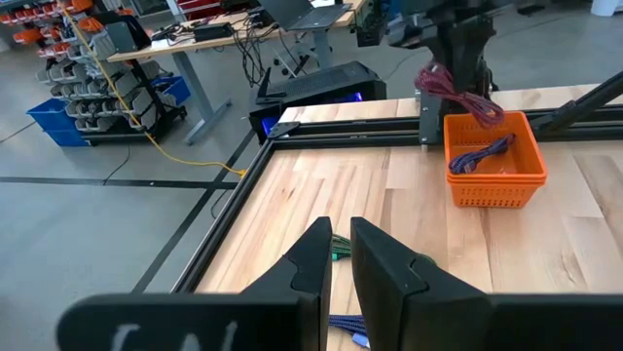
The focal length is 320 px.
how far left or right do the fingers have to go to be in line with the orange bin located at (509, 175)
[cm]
To line the gripper up with the orange bin located at (509, 175), it needs to move 23.3 centimetres to the right.
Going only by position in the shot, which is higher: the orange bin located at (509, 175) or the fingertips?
In the shot, the orange bin located at (509, 175) appears higher than the fingertips.
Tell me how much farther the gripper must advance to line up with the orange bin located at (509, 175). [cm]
The axial distance from the jaws to the orange bin located at (509, 175) is 27.3 centimetres.
